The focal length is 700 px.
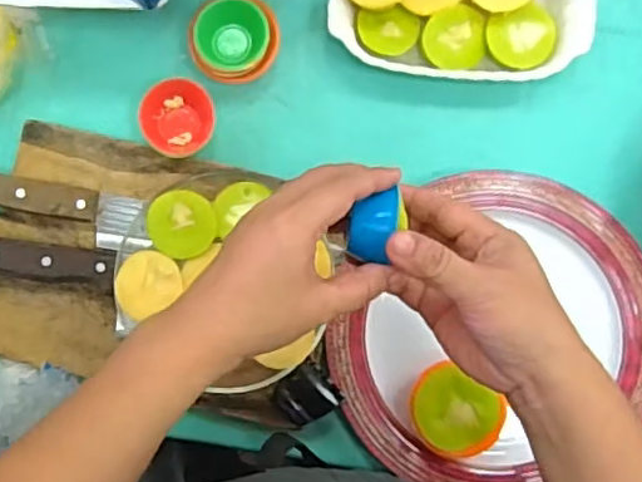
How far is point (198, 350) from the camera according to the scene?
347mm

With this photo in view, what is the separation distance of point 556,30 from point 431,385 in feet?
0.951

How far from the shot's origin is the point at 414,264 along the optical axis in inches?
14.92

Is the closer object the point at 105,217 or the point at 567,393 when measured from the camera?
the point at 567,393

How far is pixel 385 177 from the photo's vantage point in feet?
1.289

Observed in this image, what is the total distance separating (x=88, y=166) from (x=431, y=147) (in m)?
0.279

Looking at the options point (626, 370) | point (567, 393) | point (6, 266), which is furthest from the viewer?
point (626, 370)

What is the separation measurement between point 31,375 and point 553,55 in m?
0.471

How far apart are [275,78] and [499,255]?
263 mm

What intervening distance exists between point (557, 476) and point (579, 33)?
0.347 m

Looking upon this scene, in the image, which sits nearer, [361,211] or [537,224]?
[361,211]

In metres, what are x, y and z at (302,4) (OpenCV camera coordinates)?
(-0.018, -0.195, 0.585)

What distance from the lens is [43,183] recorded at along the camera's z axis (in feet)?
1.734

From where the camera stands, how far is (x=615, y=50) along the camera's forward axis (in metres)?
0.610

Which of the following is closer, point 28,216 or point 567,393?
point 567,393

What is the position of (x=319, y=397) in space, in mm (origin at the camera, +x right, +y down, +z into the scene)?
(-4, 117, 526)

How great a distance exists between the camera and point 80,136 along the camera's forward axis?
539mm

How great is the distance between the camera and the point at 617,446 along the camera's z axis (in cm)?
36.7

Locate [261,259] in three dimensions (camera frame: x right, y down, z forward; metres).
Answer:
(-0.032, 0.009, 0.355)

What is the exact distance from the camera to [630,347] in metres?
0.566

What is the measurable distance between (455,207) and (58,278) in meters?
0.295

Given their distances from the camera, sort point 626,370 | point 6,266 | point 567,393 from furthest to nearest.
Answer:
point 626,370
point 6,266
point 567,393

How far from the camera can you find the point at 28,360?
51.7 cm
